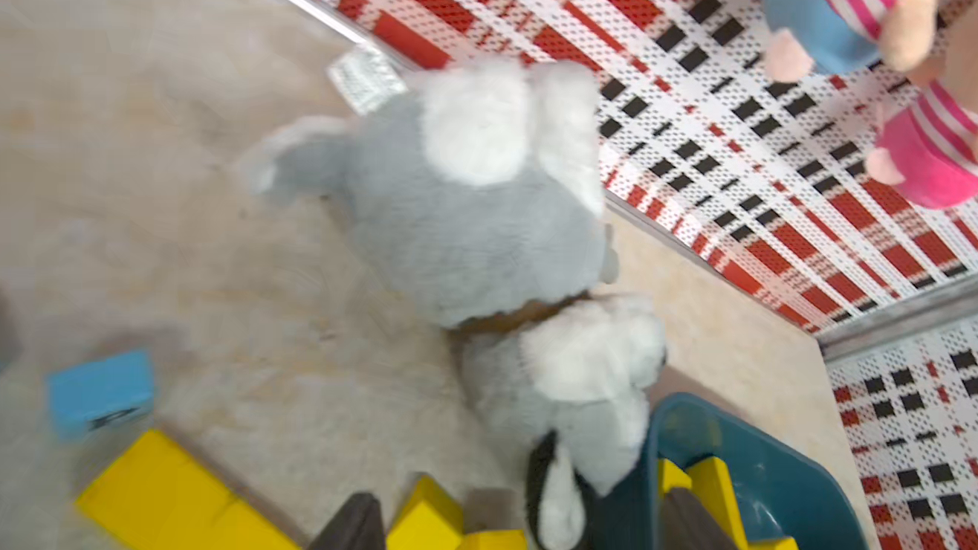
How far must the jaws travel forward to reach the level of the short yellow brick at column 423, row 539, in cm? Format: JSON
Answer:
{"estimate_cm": 9.1}
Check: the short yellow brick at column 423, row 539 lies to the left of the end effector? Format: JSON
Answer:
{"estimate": true}
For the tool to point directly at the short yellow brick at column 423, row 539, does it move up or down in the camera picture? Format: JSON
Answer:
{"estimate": "down"}
